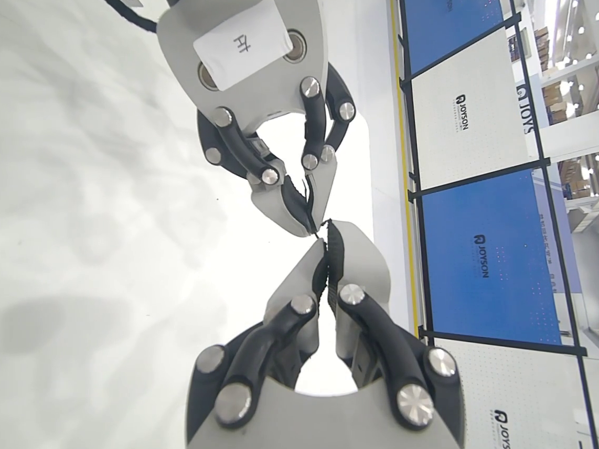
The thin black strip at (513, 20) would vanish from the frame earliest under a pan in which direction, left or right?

left

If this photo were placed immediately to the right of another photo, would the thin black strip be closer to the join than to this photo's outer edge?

no

